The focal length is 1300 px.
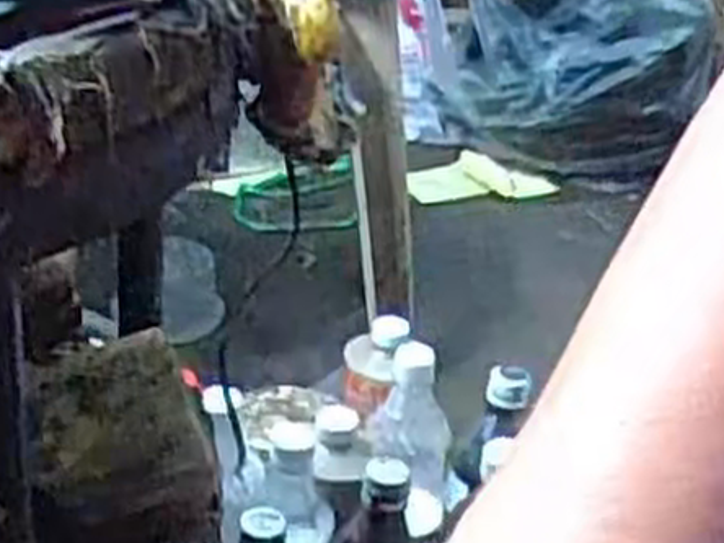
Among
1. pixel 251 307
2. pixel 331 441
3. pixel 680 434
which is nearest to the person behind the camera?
pixel 680 434

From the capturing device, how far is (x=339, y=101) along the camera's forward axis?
24.86 inches

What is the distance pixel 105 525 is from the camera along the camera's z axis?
603 millimetres

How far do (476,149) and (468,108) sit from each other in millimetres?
61

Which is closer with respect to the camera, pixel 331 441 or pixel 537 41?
pixel 331 441

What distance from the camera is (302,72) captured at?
0.59 meters

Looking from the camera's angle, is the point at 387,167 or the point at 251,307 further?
the point at 251,307

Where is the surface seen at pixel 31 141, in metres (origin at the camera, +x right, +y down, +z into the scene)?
(-0.107, -0.042, 0.420)

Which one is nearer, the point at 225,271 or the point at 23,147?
the point at 23,147

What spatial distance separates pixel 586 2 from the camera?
1739 millimetres

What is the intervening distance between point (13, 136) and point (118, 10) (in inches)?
2.79

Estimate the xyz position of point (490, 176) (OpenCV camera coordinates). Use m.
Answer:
(0.168, -0.124, 1.716)

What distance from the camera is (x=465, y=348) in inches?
53.78

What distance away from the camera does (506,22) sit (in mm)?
1695

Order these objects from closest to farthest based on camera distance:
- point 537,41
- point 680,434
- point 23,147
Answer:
point 680,434
point 23,147
point 537,41

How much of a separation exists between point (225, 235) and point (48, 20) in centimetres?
101.7

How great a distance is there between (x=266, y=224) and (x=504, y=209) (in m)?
0.31

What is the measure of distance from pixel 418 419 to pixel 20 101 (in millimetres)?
635

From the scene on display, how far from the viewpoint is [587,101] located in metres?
1.72

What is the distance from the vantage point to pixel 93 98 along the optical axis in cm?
44.2

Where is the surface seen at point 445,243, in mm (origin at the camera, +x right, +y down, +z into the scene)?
(99, -32, 1537)

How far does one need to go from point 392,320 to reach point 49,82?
68.3 centimetres

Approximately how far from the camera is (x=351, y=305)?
1444 mm
